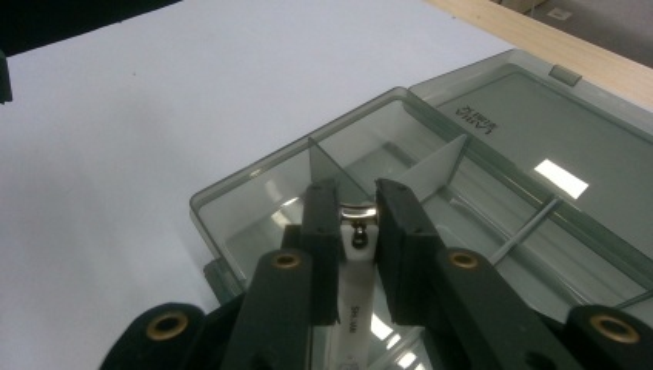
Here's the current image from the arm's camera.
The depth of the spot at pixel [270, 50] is 27.8 cm.
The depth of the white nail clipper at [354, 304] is 9.0 cm.
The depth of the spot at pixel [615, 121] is 22.5 cm.
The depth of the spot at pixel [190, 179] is 20.1 cm.
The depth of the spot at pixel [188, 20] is 30.5 cm.
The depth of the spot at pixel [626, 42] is 146.3 cm.
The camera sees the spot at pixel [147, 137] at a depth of 22.1 cm.
